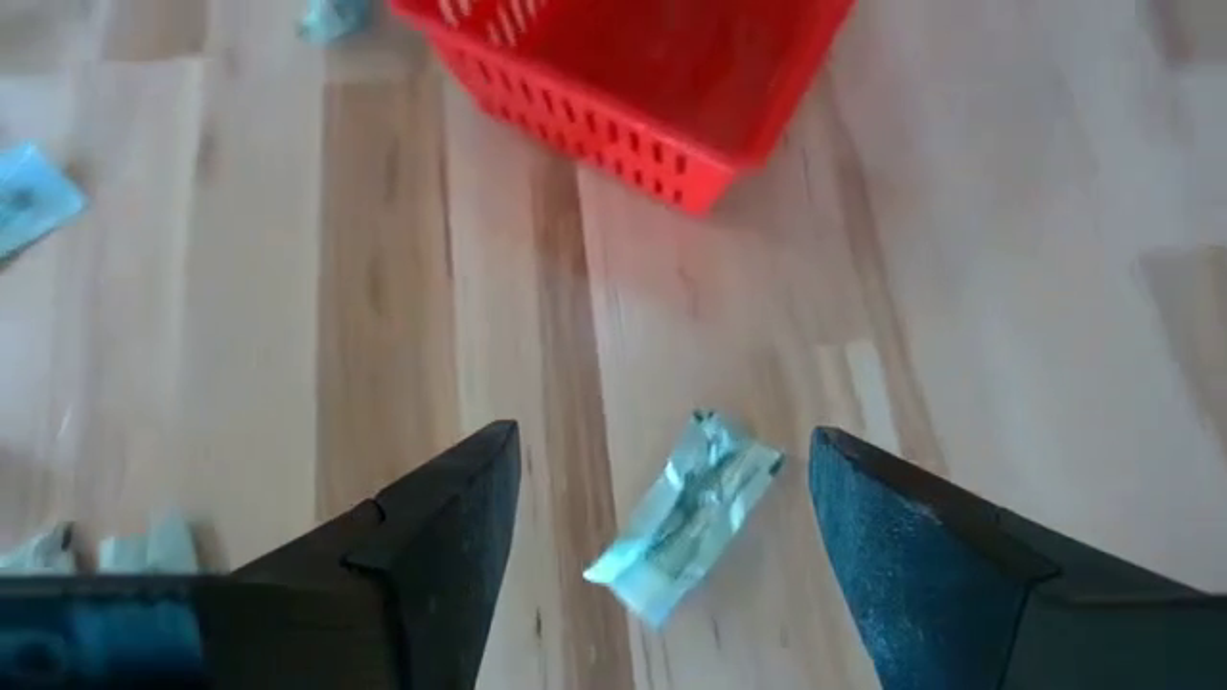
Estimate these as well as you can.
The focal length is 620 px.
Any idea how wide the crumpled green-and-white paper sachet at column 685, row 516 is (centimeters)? 2.8
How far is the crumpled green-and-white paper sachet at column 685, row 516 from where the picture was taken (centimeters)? 17.9
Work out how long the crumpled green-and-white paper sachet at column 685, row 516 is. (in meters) 0.062
